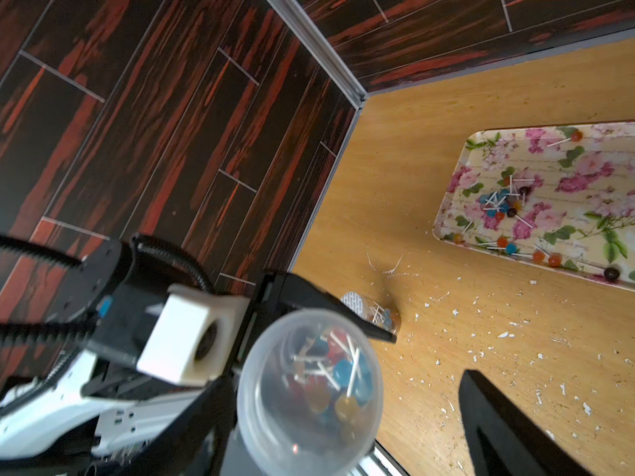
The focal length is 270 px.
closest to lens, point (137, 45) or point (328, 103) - Point (137, 45).
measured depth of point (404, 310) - 18.9 inches.
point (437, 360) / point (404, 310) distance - 3.8 inches.
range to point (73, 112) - 20.5 inches.
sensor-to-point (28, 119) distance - 19.5 inches.
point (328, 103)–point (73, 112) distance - 23.1 inches.
